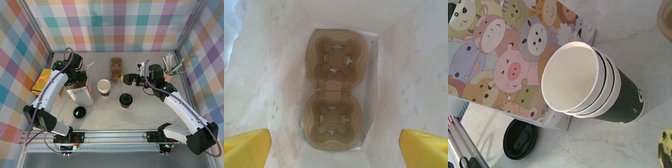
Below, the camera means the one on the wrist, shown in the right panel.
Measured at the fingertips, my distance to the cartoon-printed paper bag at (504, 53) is 24.2 centimeters.
